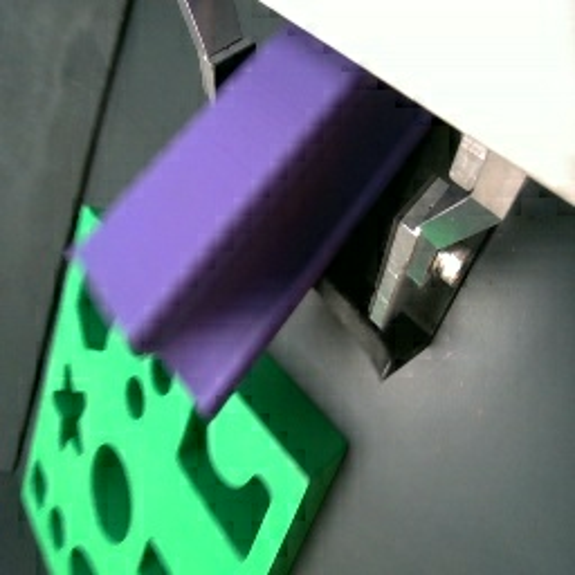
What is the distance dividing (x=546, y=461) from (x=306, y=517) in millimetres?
117

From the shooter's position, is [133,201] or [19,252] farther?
[19,252]

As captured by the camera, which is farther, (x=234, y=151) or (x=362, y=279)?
(x=362, y=279)

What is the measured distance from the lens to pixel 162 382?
0.229m

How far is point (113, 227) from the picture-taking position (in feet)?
0.329

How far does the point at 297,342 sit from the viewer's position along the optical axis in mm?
222

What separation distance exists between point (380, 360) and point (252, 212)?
0.060 metres

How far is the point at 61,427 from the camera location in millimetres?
292

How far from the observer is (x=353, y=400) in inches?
7.95

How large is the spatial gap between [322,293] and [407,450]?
8.8 centimetres

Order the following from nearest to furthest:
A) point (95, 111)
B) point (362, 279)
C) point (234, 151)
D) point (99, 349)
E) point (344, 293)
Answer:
point (234, 151), point (344, 293), point (362, 279), point (99, 349), point (95, 111)

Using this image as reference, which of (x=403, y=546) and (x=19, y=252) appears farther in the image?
(x=19, y=252)

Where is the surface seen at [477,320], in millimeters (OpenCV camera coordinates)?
(94, 11, 167)

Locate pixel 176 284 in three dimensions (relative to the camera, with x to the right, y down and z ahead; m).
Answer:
(-0.027, -0.001, 0.090)

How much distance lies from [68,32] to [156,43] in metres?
0.083

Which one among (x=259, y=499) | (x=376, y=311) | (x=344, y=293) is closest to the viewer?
(x=376, y=311)

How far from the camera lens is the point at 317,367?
215 mm

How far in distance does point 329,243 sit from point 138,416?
0.587 ft

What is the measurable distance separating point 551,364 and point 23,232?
440 millimetres

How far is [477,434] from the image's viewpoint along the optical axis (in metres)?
0.167

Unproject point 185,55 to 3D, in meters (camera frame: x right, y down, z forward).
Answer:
(-0.076, -0.141, 0.279)

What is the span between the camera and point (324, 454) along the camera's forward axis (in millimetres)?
184

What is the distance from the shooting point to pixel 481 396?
0.166m
